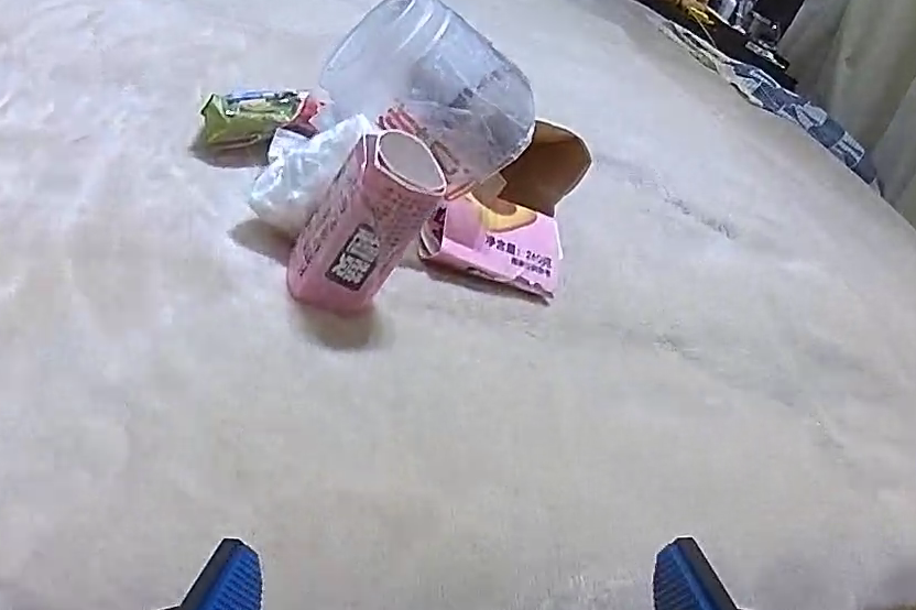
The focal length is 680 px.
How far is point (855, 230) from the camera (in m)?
0.700
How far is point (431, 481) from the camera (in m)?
0.212
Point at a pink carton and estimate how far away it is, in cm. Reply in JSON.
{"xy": [389, 186], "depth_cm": 20.5}
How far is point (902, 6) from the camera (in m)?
1.464
